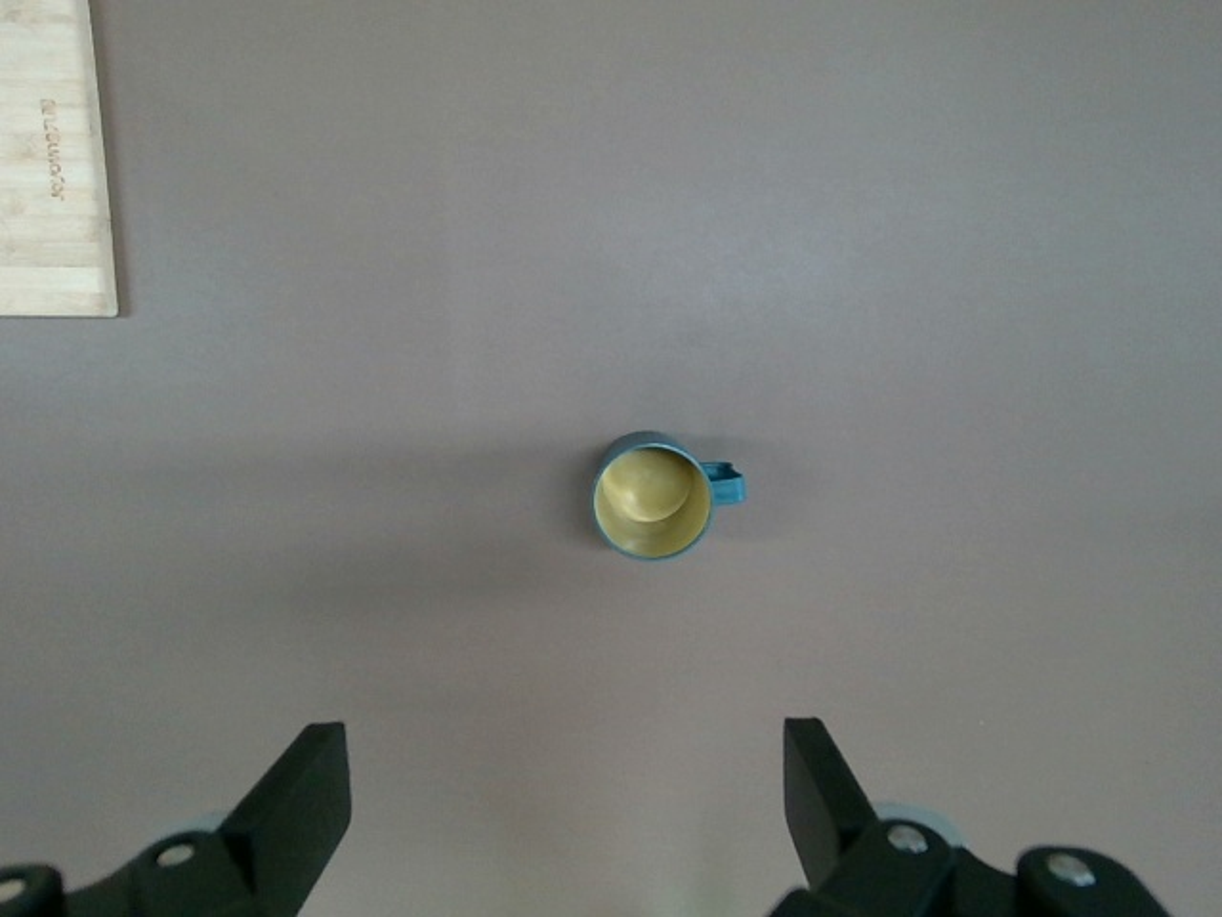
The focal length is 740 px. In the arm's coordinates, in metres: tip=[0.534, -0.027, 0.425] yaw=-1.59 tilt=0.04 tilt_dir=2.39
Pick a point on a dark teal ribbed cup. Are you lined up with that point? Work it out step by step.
Dark teal ribbed cup: at (653, 499)
Where the gripper would land: (611, 462)
Gap right in the picture ≈ 0.033 m
Gap up in the picture ≈ -0.033 m
Picture right, in the arm's axes = (cos(yaw), sin(yaw)) = (cos(-1.59), sin(-1.59)) = (-0.019, -1.000)
Picture up, in the arm's axes = (-sin(yaw), cos(yaw)) = (1.000, -0.019)
Move = gap right × picture right + gap up × picture up = 0.033 × (-0.019, -1.000) + (-0.033) × (1.000, -0.019) = (-0.034, -0.032) m
New position = tip + move = (0.534, -0.027) + (-0.034, -0.032) = (0.500, -0.059) m
Length of the move = √((-0.034)² + (-0.032)²) = 0.047 m
Lined up (within 0.02 m)? 0.047 ≥ 0.02, so no
